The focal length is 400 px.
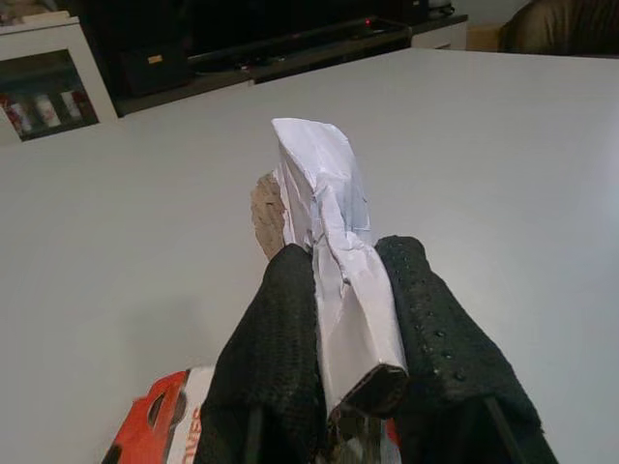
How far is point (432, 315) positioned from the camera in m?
0.063

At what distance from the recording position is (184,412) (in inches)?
4.61

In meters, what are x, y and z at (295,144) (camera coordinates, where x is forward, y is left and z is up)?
(0.115, 0.005, 0.025)

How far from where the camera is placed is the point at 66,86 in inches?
46.34

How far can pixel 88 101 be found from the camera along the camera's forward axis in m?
1.211

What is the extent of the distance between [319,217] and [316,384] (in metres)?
0.043

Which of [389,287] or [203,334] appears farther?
[203,334]

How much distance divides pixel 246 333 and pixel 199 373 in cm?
7.1

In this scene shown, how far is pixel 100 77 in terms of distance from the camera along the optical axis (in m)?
1.192

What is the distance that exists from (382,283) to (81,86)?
1.398 m

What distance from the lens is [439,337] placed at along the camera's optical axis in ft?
0.198

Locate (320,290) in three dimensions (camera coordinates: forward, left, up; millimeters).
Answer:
(73, -2, -11)

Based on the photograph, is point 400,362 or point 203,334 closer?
point 400,362

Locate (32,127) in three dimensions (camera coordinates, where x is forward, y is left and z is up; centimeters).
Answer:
(117.7, 83.5, 30.8)

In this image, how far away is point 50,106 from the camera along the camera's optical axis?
1.181m

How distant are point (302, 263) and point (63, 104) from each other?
4.616 feet

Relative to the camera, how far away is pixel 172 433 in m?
0.113

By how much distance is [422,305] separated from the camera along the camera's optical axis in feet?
0.211
